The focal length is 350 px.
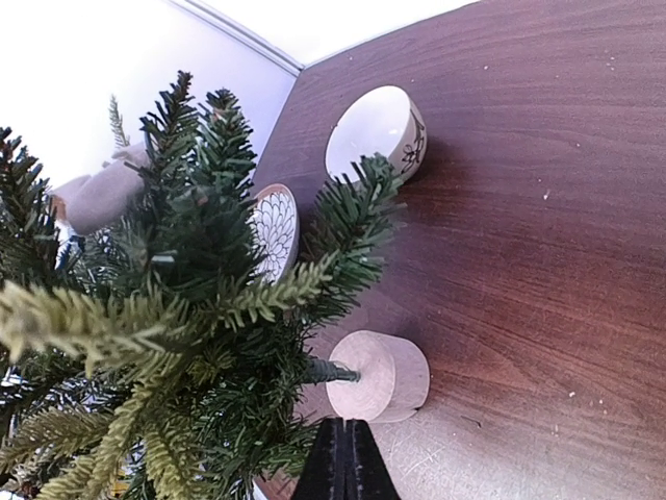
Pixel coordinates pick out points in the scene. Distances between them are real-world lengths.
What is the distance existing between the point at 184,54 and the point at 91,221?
0.685 metres

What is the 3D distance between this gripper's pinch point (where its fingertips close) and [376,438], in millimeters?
232

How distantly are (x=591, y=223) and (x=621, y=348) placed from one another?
0.302 ft

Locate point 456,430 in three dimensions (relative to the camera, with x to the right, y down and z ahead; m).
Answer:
(0.092, 0.142, 0.238)

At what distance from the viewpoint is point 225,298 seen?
0.129 meters

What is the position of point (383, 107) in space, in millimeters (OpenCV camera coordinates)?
(49, -152, 362)

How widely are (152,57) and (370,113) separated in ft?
1.735

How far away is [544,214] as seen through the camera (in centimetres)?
24.3

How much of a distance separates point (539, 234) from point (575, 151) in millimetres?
78

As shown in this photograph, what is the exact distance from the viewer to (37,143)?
1.576 feet

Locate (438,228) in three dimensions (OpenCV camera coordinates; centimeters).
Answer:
(9.3, -1.8, 32.0)

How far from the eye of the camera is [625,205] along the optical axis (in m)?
0.193

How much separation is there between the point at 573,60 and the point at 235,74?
677 millimetres

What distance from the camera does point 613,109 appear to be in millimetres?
212

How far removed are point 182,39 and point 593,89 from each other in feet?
2.448

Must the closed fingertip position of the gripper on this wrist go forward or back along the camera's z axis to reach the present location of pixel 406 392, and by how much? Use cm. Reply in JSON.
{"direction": "forward", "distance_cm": 16.2}

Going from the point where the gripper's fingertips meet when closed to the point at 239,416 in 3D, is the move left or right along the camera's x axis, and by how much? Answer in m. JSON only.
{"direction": "left", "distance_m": 0.042}

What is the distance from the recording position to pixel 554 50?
0.881ft

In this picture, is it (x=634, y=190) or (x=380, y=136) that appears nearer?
(x=634, y=190)

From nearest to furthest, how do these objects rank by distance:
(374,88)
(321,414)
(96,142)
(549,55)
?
(549,55) → (321,414) → (374,88) → (96,142)

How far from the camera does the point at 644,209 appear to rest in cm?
18.1

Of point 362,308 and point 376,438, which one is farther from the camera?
point 362,308

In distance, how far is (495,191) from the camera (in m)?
0.284

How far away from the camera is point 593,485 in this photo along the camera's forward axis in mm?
148

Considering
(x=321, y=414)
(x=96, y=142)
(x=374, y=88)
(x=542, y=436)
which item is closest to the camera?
(x=542, y=436)

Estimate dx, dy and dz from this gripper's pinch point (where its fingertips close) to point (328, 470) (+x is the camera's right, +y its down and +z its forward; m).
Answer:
(-0.004, -0.006, -0.026)

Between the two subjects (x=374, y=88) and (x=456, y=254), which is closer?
(x=456, y=254)
